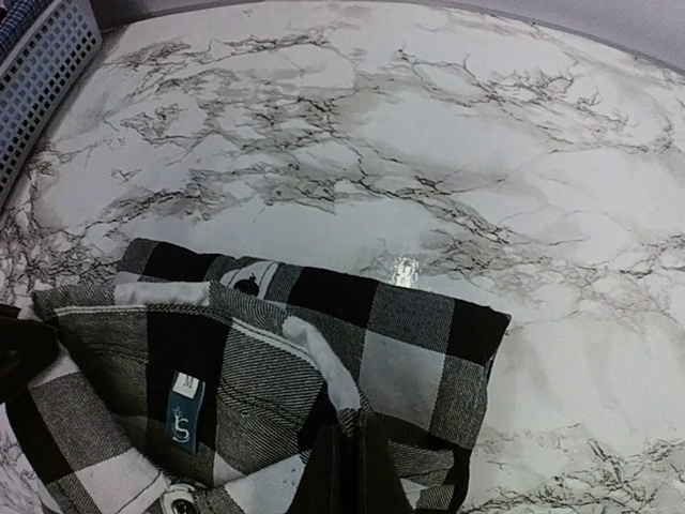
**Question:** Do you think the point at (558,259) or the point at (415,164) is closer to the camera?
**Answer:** the point at (558,259)

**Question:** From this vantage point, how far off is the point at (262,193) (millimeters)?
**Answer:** around 242 millimetres

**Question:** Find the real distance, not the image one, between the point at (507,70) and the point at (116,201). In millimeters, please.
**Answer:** around 332 millimetres

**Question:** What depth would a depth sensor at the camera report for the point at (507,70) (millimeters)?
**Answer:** around 245 millimetres

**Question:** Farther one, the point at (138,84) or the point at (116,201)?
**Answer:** the point at (138,84)

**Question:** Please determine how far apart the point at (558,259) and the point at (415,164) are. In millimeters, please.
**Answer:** around 110 millimetres

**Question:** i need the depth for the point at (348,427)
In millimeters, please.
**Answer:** around 88 millimetres

